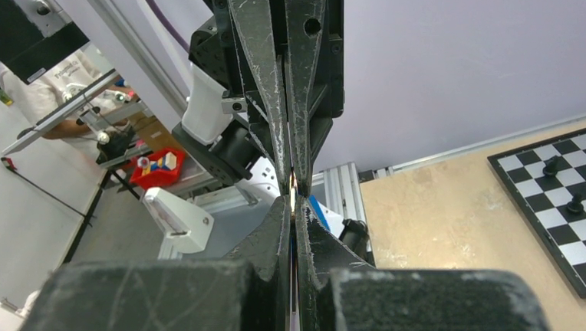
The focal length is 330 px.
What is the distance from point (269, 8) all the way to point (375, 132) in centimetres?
69.6

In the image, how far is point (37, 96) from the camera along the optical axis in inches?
50.52

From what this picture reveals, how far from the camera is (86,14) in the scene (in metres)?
0.617

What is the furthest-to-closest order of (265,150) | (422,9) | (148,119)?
1. (148,119)
2. (422,9)
3. (265,150)

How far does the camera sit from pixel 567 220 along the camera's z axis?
22.61 inches

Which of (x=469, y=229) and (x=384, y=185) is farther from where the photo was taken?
(x=384, y=185)

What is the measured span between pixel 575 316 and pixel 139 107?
1.134m

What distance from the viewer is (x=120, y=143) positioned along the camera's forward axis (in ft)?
4.874

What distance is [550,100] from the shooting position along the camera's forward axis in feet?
2.440

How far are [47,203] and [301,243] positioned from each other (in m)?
2.931

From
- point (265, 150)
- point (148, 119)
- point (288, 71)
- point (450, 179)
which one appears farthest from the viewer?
point (148, 119)

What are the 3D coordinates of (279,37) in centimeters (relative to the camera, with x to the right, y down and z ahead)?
(-0.7, -6.4, 16.7)

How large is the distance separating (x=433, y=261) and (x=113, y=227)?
248.4 cm

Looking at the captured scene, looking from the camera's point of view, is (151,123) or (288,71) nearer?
(288,71)

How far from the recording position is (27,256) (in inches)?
86.29

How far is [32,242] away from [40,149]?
0.700m

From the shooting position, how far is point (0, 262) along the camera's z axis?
2045 millimetres

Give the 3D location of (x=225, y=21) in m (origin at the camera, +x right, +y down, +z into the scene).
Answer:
(-0.037, -0.079, 0.181)

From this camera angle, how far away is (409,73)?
0.712m

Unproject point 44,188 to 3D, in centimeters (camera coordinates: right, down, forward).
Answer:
(-180.5, 16.5, 241.9)

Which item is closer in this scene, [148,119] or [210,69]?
[210,69]

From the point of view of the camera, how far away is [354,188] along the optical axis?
2.736 ft

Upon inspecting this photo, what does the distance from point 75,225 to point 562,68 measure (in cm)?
299.9
